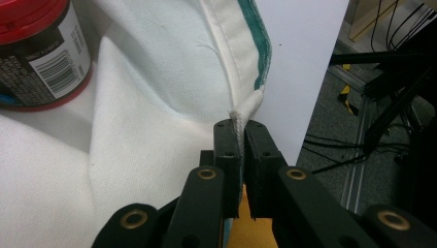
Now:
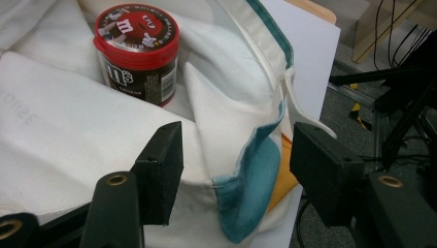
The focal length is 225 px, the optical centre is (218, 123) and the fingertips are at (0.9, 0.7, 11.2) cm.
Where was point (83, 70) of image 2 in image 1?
out of view
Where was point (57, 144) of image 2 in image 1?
out of view
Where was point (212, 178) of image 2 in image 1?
out of view
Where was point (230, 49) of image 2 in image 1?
[178, 24]
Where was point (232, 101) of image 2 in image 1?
[170, 112]
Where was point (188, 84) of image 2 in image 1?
[97, 76]
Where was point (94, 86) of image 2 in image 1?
out of view
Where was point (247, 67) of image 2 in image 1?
[200, 61]
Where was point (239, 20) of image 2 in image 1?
out of view
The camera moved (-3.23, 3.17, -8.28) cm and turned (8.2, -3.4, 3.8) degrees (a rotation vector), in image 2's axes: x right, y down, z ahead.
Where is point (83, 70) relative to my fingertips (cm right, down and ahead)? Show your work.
Match in image 1: out of view, so can't triangulate
Depth by eye ~ 19.4 cm
Right of the camera = (x - centre x) * depth / focal length = (83 - 218) * 19.4 / 225 = -11.6 cm
Down from the camera = (y - centre y) * depth / focal length = (70 - 123) * 19.4 / 225 = -4.6 cm
Offset = (right, down, depth) - fingertips = (-11.6, -4.6, 19.4) - (0.9, 0.7, 11.2) = (-12.5, -5.3, 8.2) cm
Between the fingers? no
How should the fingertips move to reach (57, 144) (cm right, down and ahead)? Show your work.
Match in image 1: out of view, so can't triangulate
Depth by eye ~ 16.1 cm
Right of the camera ~ -11.7 cm
Down from the camera ~ 1.5 cm
Offset = (right, down, depth) - fingertips = (-11.7, 1.5, 16.1) - (0.9, 0.7, 11.2) = (-12.6, 0.8, 4.9) cm
Between the fingers? no
